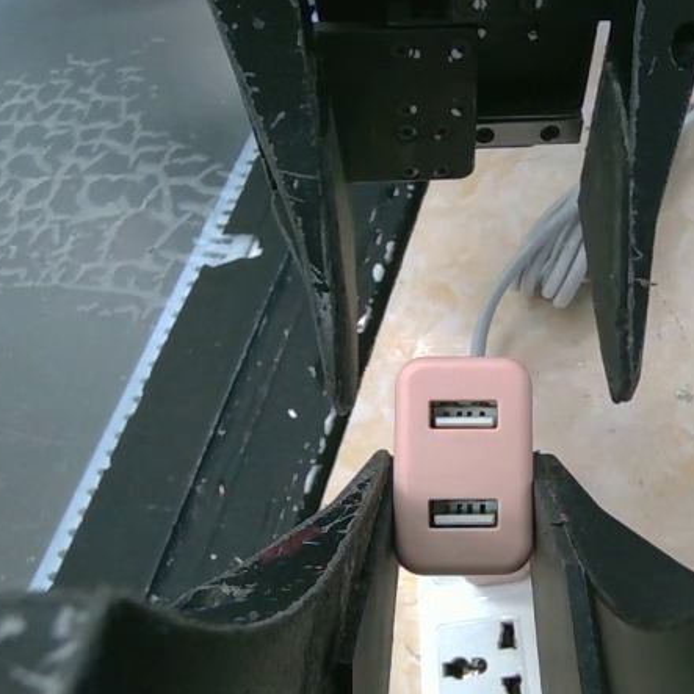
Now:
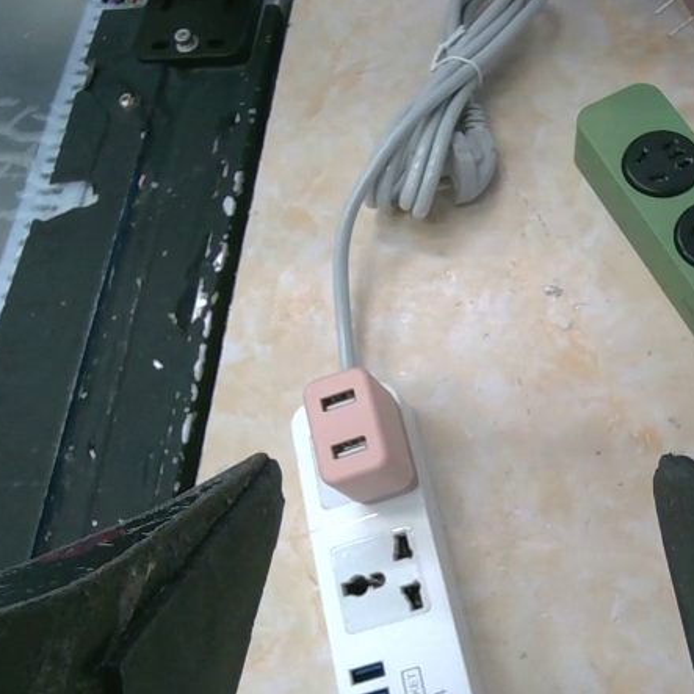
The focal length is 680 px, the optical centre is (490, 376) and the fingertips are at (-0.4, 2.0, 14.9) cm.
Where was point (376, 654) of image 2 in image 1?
out of view
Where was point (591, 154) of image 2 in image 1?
out of view
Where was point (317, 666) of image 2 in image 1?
out of view
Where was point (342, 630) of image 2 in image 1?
out of view
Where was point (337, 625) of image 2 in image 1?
out of view
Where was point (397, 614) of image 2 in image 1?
out of view
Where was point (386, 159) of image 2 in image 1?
[536, 248]
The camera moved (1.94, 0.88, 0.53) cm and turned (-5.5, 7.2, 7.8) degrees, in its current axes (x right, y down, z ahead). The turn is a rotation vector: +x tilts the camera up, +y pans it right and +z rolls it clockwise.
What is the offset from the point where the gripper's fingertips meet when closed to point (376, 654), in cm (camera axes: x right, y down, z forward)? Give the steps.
Match in image 1: out of view, so can't triangulate
Depth by eye ≈ 25.2 cm
Right of the camera = (x − centre x) × depth / focal length = (376 − 490) × 25.2 / 680 = -4.2 cm
Down from the camera = (y − centre y) × depth / focal length = (654 − 376) × 25.2 / 680 = 10.3 cm
From the fingertips = (right, down, depth) − fingertips = (-4.2, 10.3, 25.2) − (-0.4, 2.0, 14.9) = (-3.8, 8.3, 10.3) cm
Between the fingers? no
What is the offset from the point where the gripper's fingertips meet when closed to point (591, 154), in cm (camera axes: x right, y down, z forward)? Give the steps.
Match in image 1: out of view, so can't triangulate
Depth by eye ≈ 32.8 cm
Right of the camera = (x − centre x) × depth / focal length = (591 − 490) × 32.8 / 680 = 4.9 cm
Down from the camera = (y − centre y) × depth / focal length = (154 − 376) × 32.8 / 680 = -10.7 cm
From the fingertips = (right, down, depth) − fingertips = (4.9, -10.7, 32.8) − (-0.4, 2.0, 14.9) = (5.3, -12.7, 17.9) cm
Between the fingers? no
